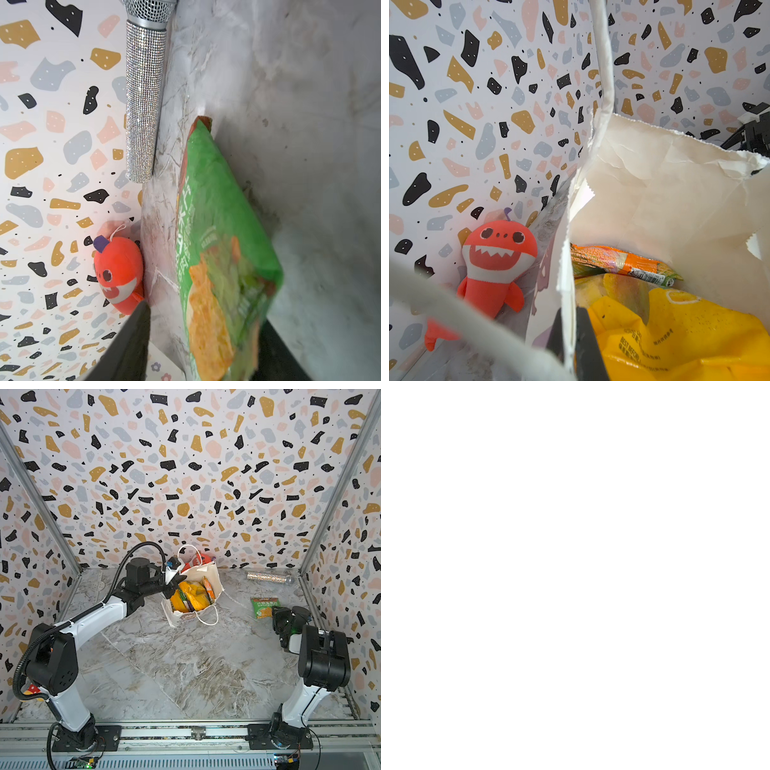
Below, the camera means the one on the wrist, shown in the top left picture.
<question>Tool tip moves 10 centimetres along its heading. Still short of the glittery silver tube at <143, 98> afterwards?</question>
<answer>Yes</answer>
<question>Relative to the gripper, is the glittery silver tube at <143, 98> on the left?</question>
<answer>Yes</answer>
